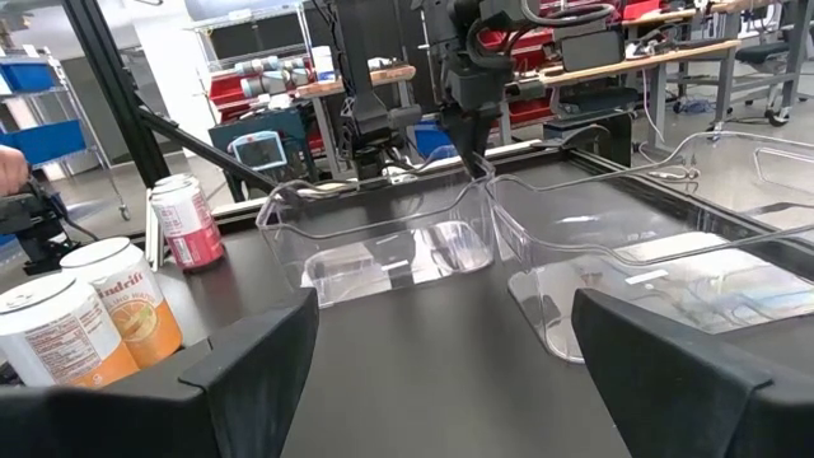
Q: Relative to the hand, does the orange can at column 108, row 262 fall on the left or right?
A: left
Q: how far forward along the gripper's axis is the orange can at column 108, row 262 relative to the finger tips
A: 9.0 inches
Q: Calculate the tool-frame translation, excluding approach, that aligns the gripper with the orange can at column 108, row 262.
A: left 10.7 inches, down 3.8 inches
